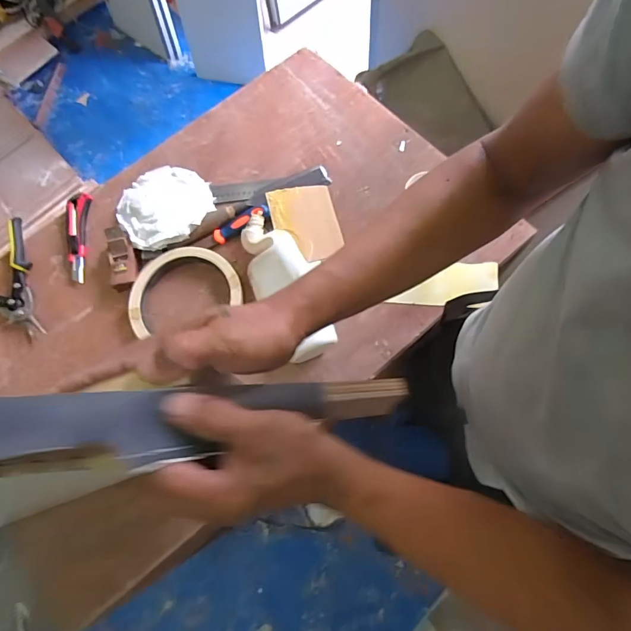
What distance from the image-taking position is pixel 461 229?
1.135 feet

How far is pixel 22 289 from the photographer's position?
696 millimetres

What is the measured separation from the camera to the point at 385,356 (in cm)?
63.1

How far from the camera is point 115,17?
6.681 ft

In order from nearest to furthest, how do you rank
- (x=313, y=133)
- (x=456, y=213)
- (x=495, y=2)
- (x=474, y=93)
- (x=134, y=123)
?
1. (x=456, y=213)
2. (x=313, y=133)
3. (x=495, y=2)
4. (x=474, y=93)
5. (x=134, y=123)

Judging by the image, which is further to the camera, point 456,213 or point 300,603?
point 300,603

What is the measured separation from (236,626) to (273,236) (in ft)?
3.964

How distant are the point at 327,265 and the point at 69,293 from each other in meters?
0.581

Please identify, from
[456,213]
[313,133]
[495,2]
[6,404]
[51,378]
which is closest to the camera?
[6,404]

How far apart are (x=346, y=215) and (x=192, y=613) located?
1.274 metres

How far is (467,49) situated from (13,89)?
1.979 metres

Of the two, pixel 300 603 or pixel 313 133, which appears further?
pixel 300 603

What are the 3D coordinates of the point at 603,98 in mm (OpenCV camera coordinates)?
(157, -118, 219)

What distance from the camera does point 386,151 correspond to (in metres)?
0.750

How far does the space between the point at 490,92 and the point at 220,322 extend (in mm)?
1265

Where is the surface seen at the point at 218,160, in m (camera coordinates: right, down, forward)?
(-0.184, -0.294, 0.761)

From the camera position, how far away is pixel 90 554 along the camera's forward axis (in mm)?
577

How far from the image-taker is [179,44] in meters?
1.915

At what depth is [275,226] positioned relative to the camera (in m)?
0.716

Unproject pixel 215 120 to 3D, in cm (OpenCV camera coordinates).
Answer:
(-19.8, -38.7, 80.0)

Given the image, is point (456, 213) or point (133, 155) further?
point (133, 155)

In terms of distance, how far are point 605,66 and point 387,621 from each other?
142.6cm

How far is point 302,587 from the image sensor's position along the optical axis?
4.049 ft
